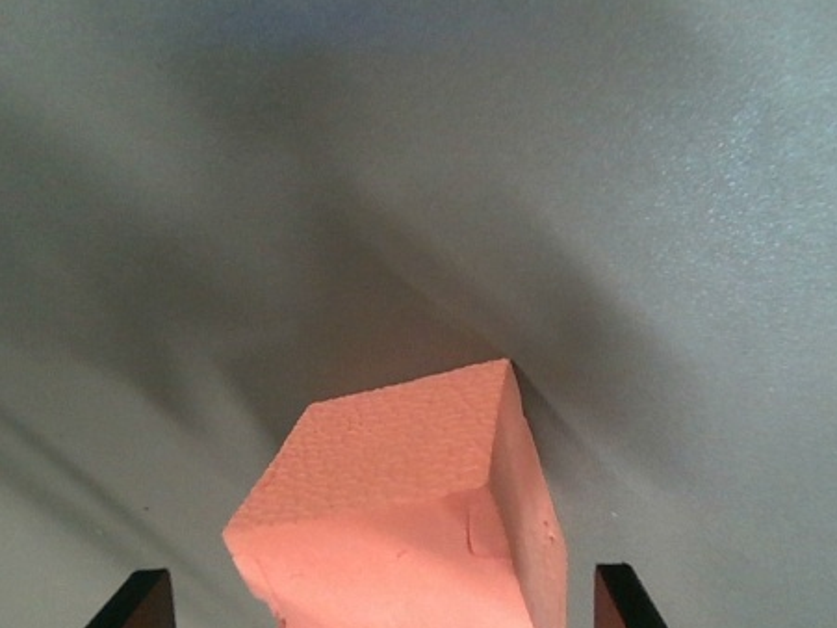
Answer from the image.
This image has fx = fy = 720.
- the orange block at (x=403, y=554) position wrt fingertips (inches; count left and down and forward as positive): -0.2, -0.8, -0.7
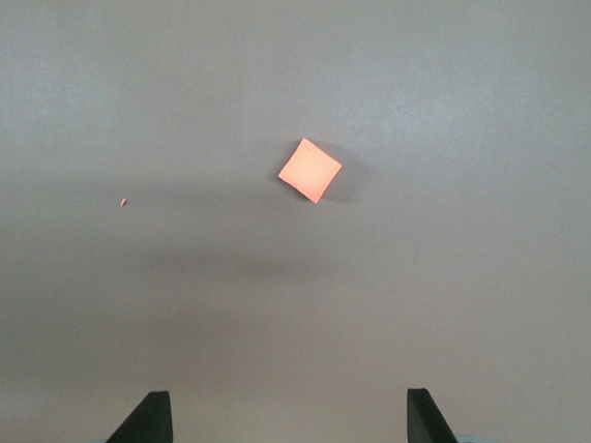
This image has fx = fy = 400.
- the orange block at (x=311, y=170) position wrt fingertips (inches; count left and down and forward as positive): -0.3, -4.8, 14.8
